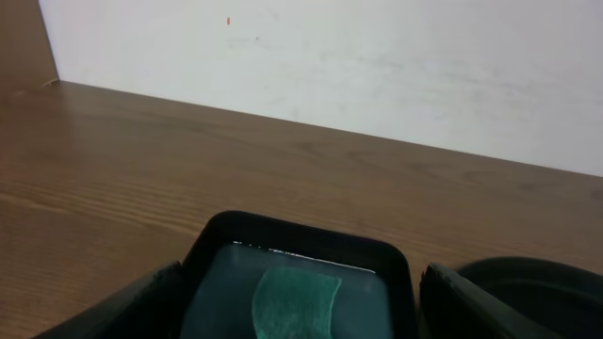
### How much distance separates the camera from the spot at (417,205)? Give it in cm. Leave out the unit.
43.1

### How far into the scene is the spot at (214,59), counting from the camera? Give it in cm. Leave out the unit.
56.0

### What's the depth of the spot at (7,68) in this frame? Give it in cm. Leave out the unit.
51.3

